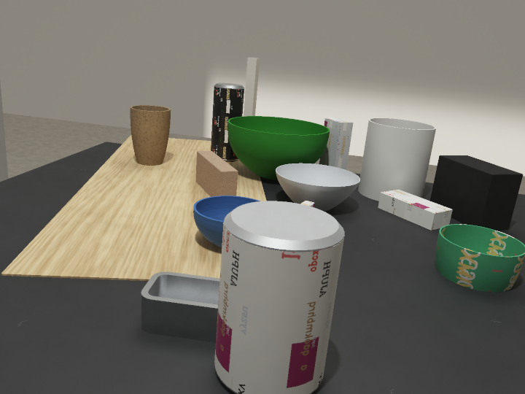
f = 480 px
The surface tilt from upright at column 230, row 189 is 0°.
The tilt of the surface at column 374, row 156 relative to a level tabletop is 90°.
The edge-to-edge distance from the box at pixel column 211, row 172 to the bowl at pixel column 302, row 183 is 5.6 centimetres.
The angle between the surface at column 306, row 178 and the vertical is 35°.
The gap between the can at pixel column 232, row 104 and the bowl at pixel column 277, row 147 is 1.1 centimetres.
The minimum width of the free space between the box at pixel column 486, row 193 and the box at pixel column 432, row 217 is 3.0 centimetres.
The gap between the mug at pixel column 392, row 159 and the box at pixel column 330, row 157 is 2.5 centimetres.
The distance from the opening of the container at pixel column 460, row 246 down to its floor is 3.4 centimetres.
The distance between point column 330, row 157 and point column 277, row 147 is 14.8 centimetres.
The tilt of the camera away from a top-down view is 72°.
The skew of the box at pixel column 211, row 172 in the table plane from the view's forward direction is 25°.
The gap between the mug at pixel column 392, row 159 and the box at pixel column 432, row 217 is 0.5 centimetres.
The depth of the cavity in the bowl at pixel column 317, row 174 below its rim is 3.8 centimetres.
